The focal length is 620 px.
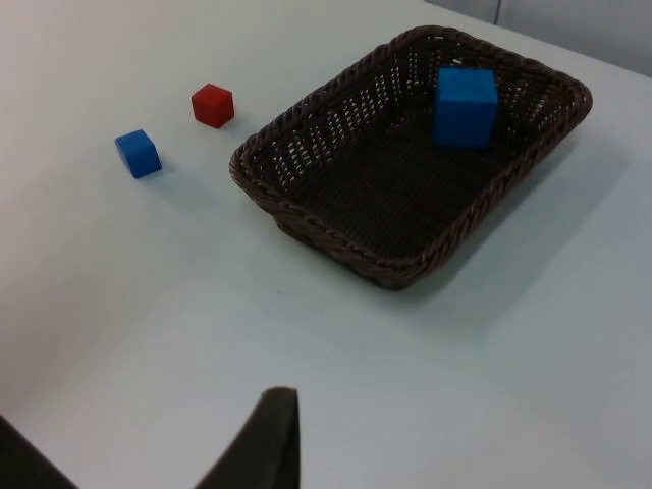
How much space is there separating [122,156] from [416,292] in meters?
0.29

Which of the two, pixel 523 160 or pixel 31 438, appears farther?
pixel 523 160

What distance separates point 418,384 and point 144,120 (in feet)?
1.30

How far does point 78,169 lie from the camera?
590mm

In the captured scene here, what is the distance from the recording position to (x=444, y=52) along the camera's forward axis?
0.62 meters

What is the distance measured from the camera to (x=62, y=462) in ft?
1.32

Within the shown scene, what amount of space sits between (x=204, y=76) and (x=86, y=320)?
33.3 centimetres

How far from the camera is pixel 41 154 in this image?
605 mm

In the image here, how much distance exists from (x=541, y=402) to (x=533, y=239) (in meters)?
0.15

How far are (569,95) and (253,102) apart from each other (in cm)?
31.2

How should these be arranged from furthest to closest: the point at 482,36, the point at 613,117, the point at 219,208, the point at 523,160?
the point at 482,36 > the point at 613,117 > the point at 219,208 > the point at 523,160

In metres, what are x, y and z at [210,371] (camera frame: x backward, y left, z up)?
(-0.446, 0.082, -0.078)

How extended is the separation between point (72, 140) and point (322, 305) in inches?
12.68

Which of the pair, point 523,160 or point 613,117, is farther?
point 613,117

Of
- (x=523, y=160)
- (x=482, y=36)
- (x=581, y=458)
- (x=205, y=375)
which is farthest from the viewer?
(x=482, y=36)

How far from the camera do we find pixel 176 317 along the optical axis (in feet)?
1.57

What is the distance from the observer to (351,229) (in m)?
0.52

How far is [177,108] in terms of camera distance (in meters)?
0.65

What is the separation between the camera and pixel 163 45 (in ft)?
2.40

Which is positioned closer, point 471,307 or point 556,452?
point 556,452

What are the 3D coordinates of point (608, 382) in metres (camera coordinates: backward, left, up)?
(-0.436, -0.197, -0.084)

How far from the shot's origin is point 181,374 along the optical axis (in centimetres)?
44.5

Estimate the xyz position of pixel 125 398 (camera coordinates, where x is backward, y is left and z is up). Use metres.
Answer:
(-0.432, 0.138, -0.095)
